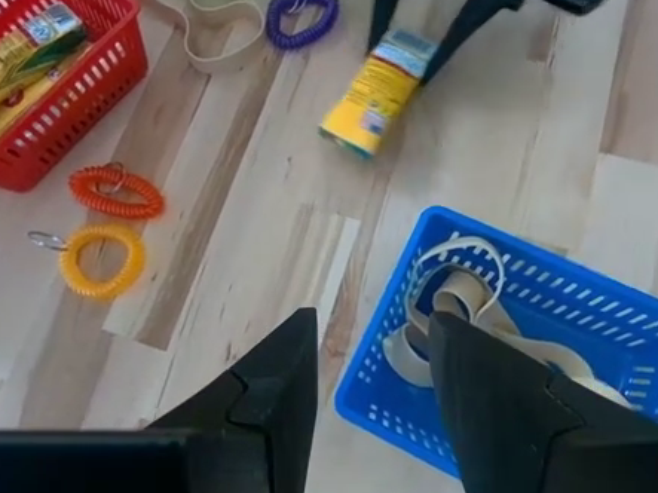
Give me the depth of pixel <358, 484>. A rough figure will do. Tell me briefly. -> About 26 cm.
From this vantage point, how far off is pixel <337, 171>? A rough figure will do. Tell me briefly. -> Looks like 32 cm.
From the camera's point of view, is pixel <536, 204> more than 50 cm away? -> No.
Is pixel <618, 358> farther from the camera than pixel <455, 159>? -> No.
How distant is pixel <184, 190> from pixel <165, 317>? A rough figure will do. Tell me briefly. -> Roughly 8 cm.
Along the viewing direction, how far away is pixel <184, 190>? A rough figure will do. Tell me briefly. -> Roughly 32 cm.
